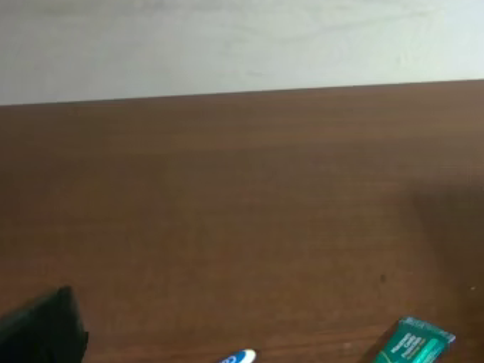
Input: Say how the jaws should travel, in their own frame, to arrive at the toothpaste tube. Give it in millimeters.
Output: right: 65; down: 150; forward: 120
